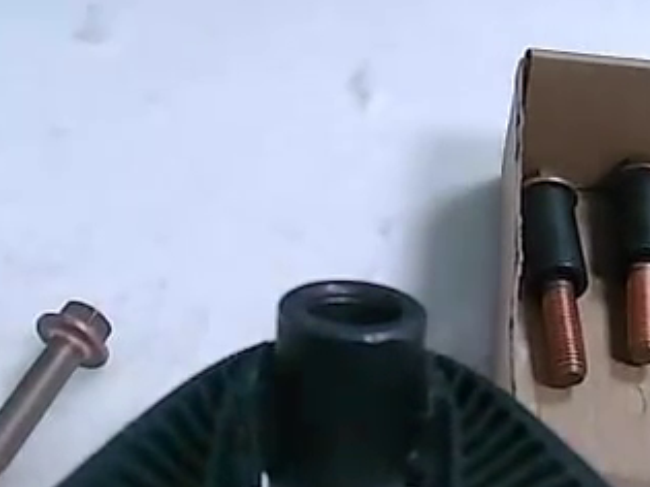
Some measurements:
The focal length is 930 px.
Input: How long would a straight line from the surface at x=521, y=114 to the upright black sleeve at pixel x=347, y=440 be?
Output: About 17.2 cm.
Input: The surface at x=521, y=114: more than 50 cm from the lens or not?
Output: No.
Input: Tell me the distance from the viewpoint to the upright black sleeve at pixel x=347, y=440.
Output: About 11.8 cm.
